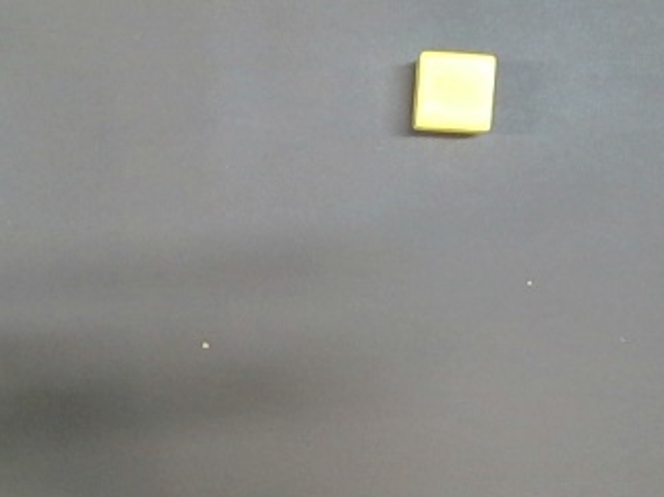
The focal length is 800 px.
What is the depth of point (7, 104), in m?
0.58
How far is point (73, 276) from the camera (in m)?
0.60
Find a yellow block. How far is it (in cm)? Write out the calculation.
Pixel: (454, 83)
Endpoints: (451, 133), (457, 53)
Apparent size = √((457 − 451)² + (133 − 53)²) = 80 px
True size ≈ 5.3 cm
Depth = focal length × true size ÷ apparent size = 800 × 5.3 ÷ 80 = 53.0 cm
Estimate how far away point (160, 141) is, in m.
0.58
